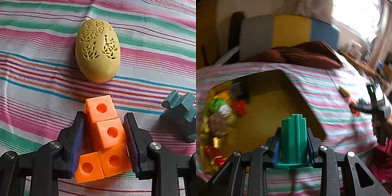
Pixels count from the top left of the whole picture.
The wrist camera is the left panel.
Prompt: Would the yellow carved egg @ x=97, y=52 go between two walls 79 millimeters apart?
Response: yes

